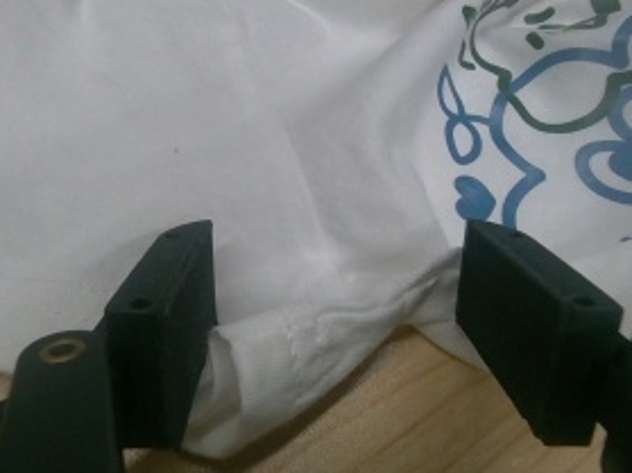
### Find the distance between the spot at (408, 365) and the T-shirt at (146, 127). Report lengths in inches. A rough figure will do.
3 in.

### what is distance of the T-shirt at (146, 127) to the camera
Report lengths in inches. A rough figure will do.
4 in.

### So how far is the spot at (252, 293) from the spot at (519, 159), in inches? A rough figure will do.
3 in.

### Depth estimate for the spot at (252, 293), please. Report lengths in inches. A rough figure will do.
4 in.

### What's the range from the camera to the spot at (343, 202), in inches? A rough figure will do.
4 in.

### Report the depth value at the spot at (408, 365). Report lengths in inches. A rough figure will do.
4 in.

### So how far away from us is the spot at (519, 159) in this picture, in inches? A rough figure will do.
5 in.

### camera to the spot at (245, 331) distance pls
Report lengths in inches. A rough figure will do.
3 in.

